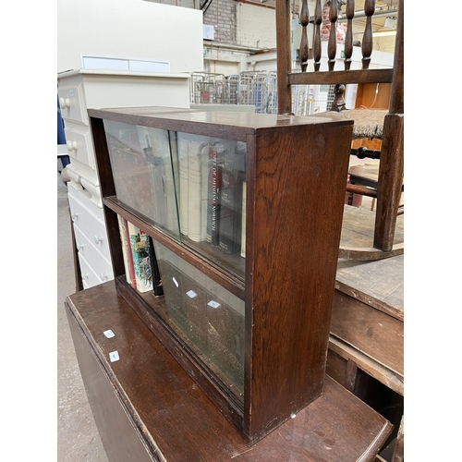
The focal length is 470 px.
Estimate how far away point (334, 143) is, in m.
0.830
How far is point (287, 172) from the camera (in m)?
0.783
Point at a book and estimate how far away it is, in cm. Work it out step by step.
Position in the image: (231, 199)
Edge pixels: (229, 252), (234, 142)
Apparent size = √((234 - 229)² + (252 - 142)²) = 110 px
True size ≈ 21.6 cm
Depth = focal length · true size / apparent size = 470 · 21.6 / 110 = 92.3 cm
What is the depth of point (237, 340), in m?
1.036
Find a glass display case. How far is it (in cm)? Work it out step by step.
Position in the image: (230, 246)
Edge pixels: (186, 110), (283, 420)
Apparent size = √((283 - 186)² + (420 - 110)²) = 325 px
True size ≈ 65.1 cm
Depth = focal length · true size / apparent size = 470 · 65.1 / 325 = 94.1 cm
